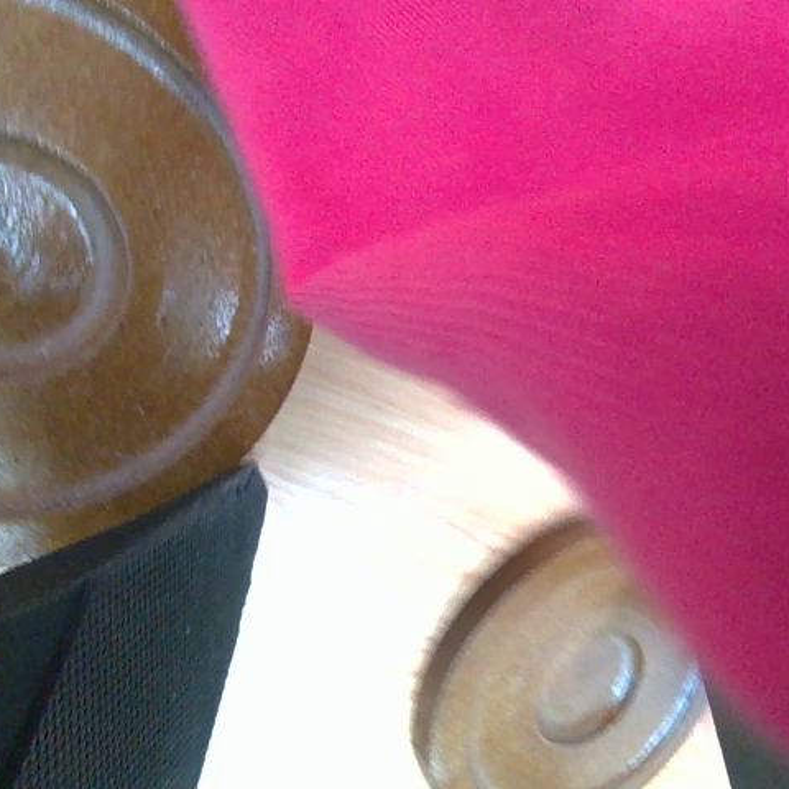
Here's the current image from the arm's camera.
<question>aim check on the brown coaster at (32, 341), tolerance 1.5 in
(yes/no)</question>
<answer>no</answer>
